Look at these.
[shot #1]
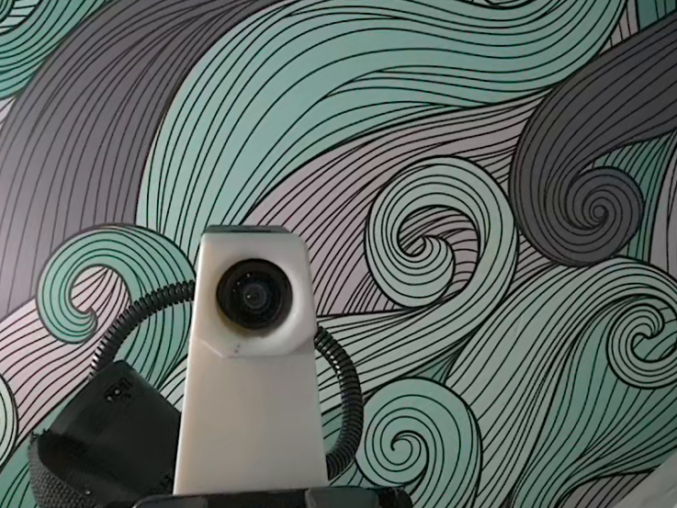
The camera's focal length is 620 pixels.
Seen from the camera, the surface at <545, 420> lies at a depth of 72 cm.
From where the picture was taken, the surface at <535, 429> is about 71 cm away.
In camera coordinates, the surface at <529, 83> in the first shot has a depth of 73 cm.
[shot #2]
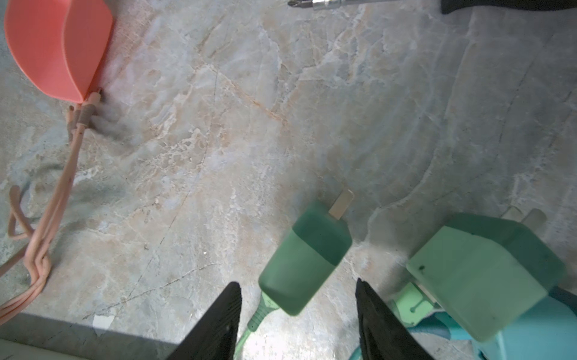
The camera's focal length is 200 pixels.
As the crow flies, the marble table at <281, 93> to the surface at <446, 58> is 10 cm.
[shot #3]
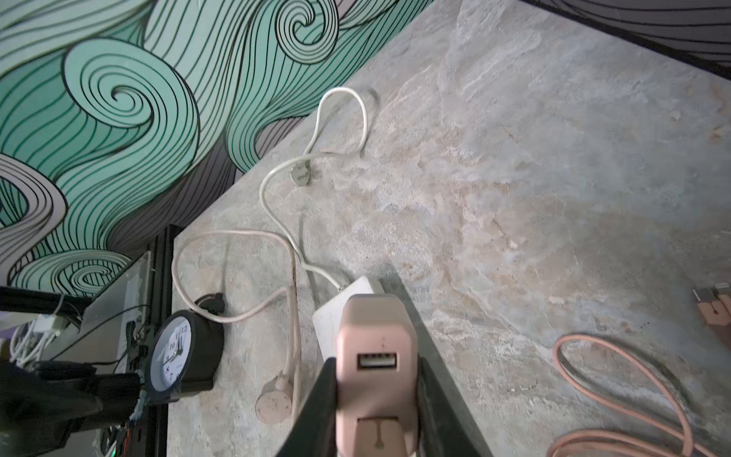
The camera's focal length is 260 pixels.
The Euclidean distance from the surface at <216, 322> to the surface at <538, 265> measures 41 cm.
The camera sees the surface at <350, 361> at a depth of 8 cm.
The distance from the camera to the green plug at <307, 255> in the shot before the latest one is 9 cm.
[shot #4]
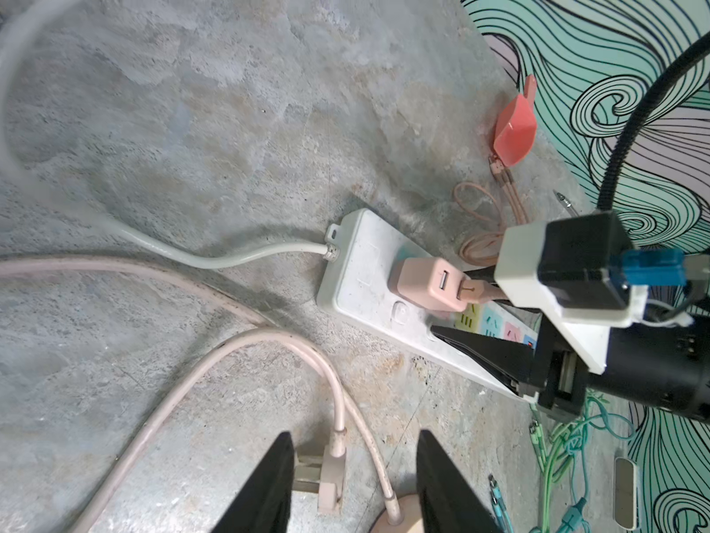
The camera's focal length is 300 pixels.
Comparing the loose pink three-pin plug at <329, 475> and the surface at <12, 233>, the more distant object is the loose pink three-pin plug at <329, 475>.
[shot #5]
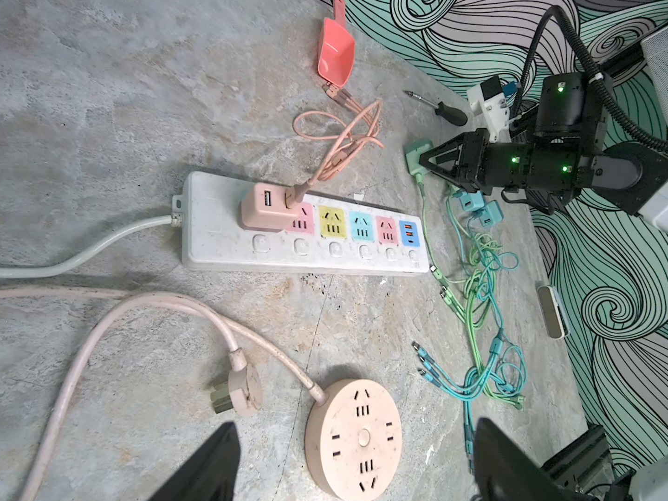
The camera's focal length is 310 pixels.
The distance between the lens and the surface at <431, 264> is 47 cm.
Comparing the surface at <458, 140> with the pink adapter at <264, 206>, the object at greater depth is the surface at <458, 140>.
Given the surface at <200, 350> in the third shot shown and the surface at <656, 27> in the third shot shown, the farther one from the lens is the surface at <200, 350> in the third shot shown.
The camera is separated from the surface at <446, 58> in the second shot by 12 cm.
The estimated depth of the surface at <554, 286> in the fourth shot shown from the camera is 13 cm.
